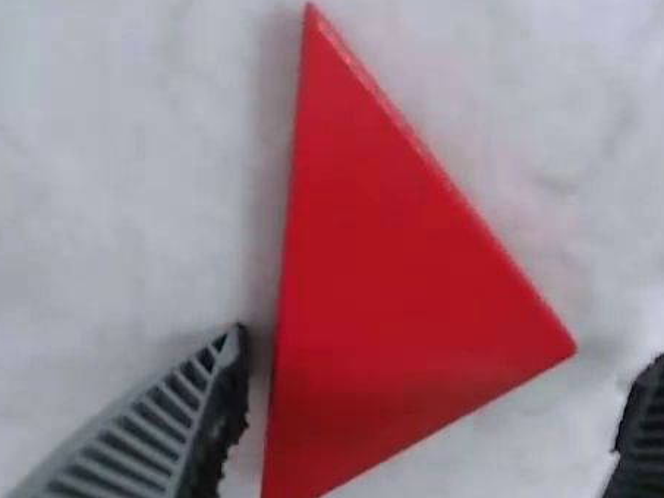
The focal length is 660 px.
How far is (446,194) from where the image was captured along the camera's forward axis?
0.319 ft

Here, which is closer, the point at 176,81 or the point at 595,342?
the point at 176,81

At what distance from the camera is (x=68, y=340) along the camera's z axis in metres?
0.117

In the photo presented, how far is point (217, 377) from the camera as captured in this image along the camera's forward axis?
0.104 metres

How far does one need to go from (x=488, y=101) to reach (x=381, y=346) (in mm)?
42

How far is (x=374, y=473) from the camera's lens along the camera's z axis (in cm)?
13.3

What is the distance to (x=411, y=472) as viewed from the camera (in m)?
0.133

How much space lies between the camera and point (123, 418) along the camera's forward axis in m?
0.094

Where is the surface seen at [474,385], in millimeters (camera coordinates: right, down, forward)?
(24, 23, 114)

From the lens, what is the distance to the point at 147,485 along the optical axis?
8.7cm

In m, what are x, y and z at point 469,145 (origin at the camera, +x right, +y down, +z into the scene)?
(0.020, -0.015, 0.100)

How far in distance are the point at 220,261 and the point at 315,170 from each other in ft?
0.082

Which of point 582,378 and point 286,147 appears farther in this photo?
point 582,378

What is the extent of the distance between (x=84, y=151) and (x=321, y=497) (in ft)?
0.273

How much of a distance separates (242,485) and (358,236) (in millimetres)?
64

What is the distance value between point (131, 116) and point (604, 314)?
0.083 metres

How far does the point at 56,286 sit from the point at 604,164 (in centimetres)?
9.0

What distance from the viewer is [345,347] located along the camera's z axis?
0.363 feet

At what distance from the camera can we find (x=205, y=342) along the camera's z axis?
112mm

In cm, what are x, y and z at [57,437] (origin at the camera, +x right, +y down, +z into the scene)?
(-5.4, 3.7, 12.8)

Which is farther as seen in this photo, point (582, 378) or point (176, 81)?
point (582, 378)
